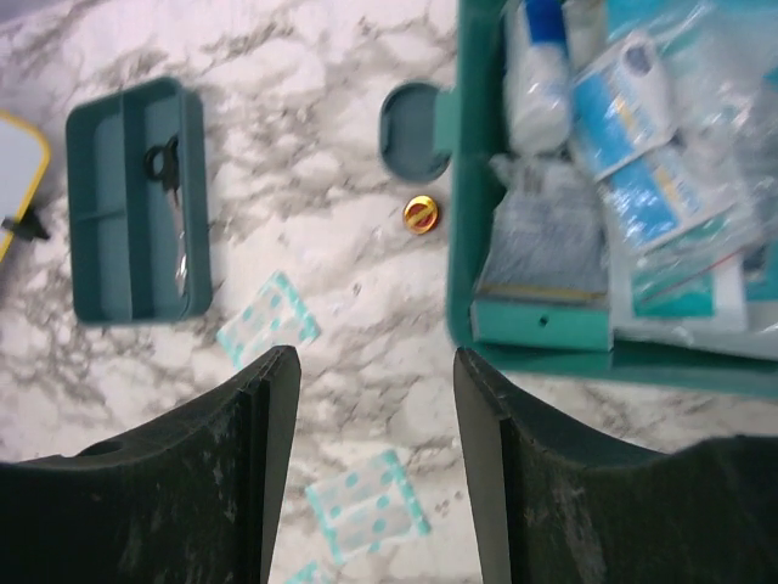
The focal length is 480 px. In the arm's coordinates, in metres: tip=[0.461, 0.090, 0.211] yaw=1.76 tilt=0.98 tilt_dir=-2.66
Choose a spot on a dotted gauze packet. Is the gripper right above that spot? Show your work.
Dotted gauze packet: pixel (366, 507)
Spot straight below the gripper: (498, 335)
Error right in the image ≈ -0.105 m
Error up in the image ≈ -0.133 m
Image right, in the arm's axes = (cos(yaw), sin(yaw)) = (cos(1.76), sin(1.76)) = (-0.188, 0.982)
Image up, in the arm's axes = (-sin(yaw), cos(yaw)) = (-0.982, -0.188)
Move = error right × image right + error up × image up = -0.105 × (-0.188, 0.982) + (-0.133) × (-0.982, -0.188) = (0.150, -0.078) m
New position = tip + move = (0.461, 0.090) + (0.150, -0.078) = (0.611, 0.012) m
Length of the move = √(0.150² + (-0.078)²) = 0.169 m
Lined up (within 0.02 m)? 0.169 ≥ 0.02, so no
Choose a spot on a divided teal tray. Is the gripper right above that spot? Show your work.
Divided teal tray: pixel (123, 231)
Spot straight below the gripper: (498, 335)
Error right in the image ≈ -0.365 m
Error up in the image ≈ 0.102 m
Image right, in the arm's axes = (cos(yaw), sin(yaw)) = (cos(1.76), sin(1.76)) = (-0.188, 0.982)
Image up, in the arm's axes = (-sin(yaw), cos(yaw)) = (-0.982, -0.188)
Move = error right × image right + error up × image up = -0.365 × (-0.188, 0.982) + 0.102 × (-0.982, -0.188) = (-0.032, -0.378) m
New position = tip + move = (0.461, 0.090) + (-0.032, -0.378) = (0.429, -0.288) m
Length of the move = √((-0.032)² + (-0.378)²) = 0.379 m
Lined up (within 0.02 m)? 0.379 ≥ 0.02, so no
